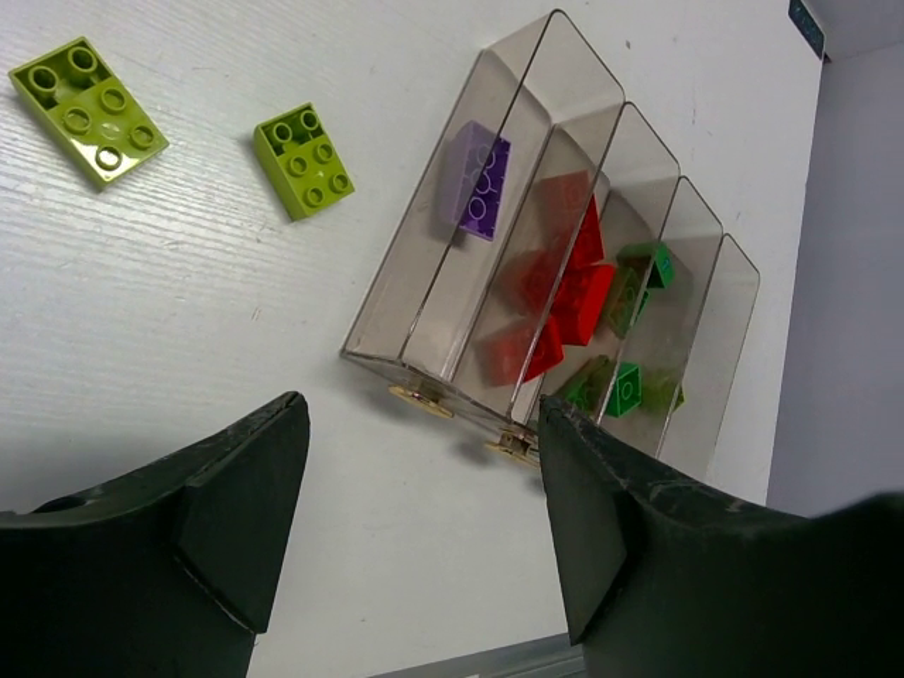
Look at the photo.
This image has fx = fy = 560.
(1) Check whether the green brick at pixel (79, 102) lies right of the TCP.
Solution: no
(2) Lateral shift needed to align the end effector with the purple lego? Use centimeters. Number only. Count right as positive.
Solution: +2.2
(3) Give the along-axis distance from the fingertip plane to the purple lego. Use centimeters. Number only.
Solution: 18.9
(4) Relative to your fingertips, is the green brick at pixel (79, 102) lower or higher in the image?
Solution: higher
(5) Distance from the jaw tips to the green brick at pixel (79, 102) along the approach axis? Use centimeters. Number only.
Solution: 12.5
